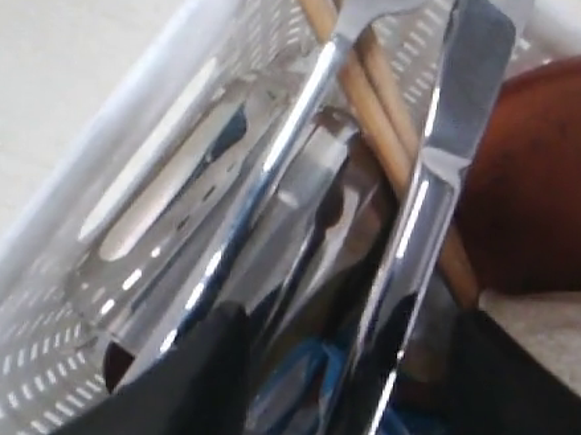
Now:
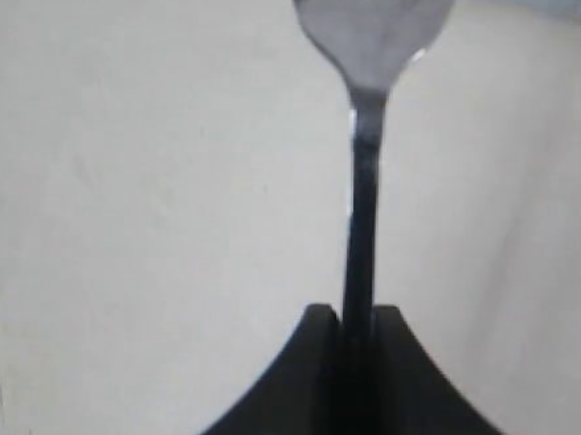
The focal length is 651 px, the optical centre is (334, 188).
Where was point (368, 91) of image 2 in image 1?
moved
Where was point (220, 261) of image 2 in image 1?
out of view
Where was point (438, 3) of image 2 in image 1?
moved
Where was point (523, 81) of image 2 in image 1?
out of view
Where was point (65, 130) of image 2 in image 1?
out of view
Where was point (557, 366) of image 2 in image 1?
out of view
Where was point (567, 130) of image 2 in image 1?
out of view
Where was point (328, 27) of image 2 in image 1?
moved
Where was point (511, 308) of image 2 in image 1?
out of view
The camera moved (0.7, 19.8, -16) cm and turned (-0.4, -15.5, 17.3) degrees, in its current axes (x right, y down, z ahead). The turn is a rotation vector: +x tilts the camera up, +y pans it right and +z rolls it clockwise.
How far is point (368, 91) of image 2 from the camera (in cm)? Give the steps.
Match in image 1: it moved, so can't triangulate
Depth by eye ≈ 11.5 cm
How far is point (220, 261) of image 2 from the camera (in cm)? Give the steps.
Match in image 1: out of view, so can't triangulate
Depth by eye ≈ 37.6 cm
